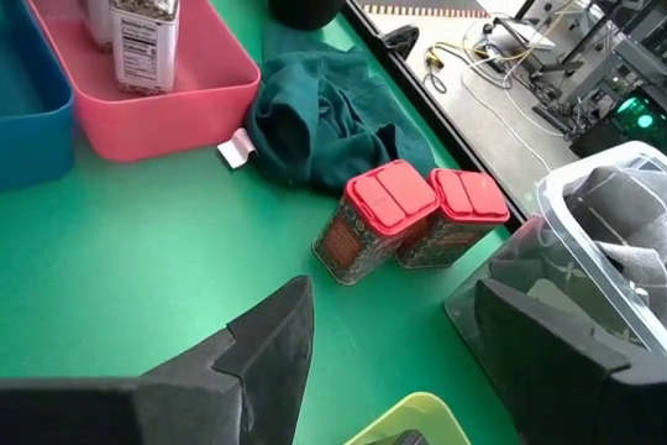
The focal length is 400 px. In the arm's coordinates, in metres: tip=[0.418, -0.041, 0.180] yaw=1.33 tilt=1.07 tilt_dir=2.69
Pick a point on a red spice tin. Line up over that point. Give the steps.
Red spice tin: pixel (387, 202)
Where the gripper would land: (271, 429)
Error right in the image ≈ 0.044 m
Error up in the image ≈ 0.126 m
Image right, in the arm's axes = (cos(yaw), sin(yaw)) = (cos(1.33), sin(1.33)) = (0.238, 0.971)
Image up, in the arm's axes = (-sin(yaw), cos(yaw)) = (-0.971, 0.238)
Move = error right × image right + error up × image up = 0.044 × (0.238, 0.971) + 0.126 × (-0.971, 0.238) = (-0.112, 0.073) m
Target = tip + move = (0.418, -0.041) + (-0.112, 0.073) = (0.306, 0.032) m
Distance to move = √((-0.112)² + 0.073²) = 0.134 m
Lined up before moving (within 0.02 m)? 0.134 ≥ 0.02, so no
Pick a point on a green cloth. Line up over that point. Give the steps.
Green cloth: pixel (329, 127)
Where the gripper would land: (271, 429)
Error right in the image ≈ 0.009 m
Error up in the image ≈ 0.236 m
Image right, in the arm's axes = (cos(yaw), sin(yaw)) = (cos(1.33), sin(1.33)) = (0.238, 0.971)
Image up, in the arm's axes = (-sin(yaw), cos(yaw)) = (-0.971, 0.238)
Move = error right × image right + error up × image up = 0.009 × (0.238, 0.971) + 0.236 × (-0.971, 0.238) = (-0.227, 0.065) m
Target = tip + move = (0.418, -0.041) + (-0.227, 0.065) = (0.191, 0.024) m
Distance to move = √((-0.227)² + 0.065²) = 0.236 m
Lined up before moving (within 0.02 m)? 0.236 ≥ 0.02, so no
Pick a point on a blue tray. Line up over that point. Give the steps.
Blue tray: pixel (16, 92)
Where the gripper would land: (271, 429)
Error right in the image ≈ -0.225 m
Error up in the image ≈ 0.208 m
Image right, in the arm's axes = (cos(yaw), sin(yaw)) = (cos(1.33), sin(1.33)) = (0.238, 0.971)
Image up, in the arm's axes = (-sin(yaw), cos(yaw)) = (-0.971, 0.238)
Move = error right × image right + error up × image up = -0.225 × (0.238, 0.971) + 0.208 × (-0.971, 0.238) = (-0.256, -0.169) m
Target = tip + move = (0.418, -0.041) + (-0.256, -0.169) = (0.162, -0.210) m
Distance to move = √((-0.256)² + (-0.169)²) = 0.307 m
Lined up before moving (within 0.02 m)? 0.307 ≥ 0.02, so no
